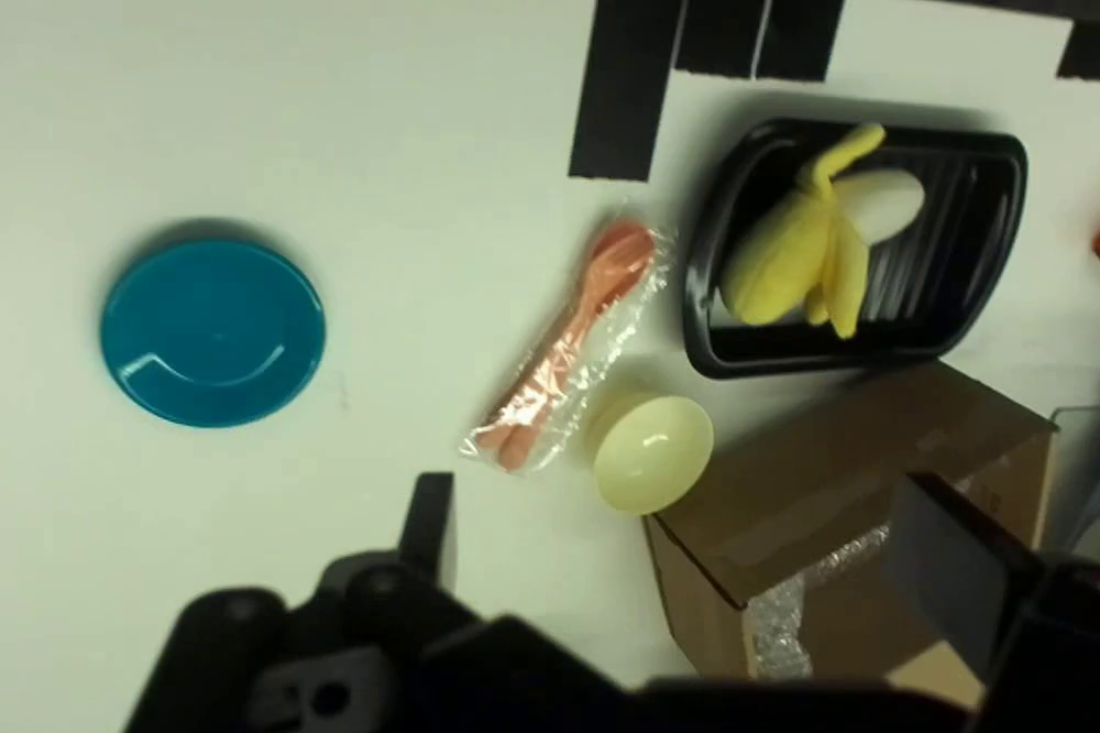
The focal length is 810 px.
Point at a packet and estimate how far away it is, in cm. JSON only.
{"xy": [565, 351], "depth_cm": 46.4}
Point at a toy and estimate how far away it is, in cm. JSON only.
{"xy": [789, 262], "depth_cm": 44.4}
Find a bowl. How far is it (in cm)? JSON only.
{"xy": [653, 455], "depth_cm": 51.5}
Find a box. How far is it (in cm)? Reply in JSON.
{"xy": [829, 485], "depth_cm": 50.2}
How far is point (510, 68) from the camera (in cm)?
38.9
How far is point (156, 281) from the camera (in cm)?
36.1
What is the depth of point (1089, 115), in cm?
54.9
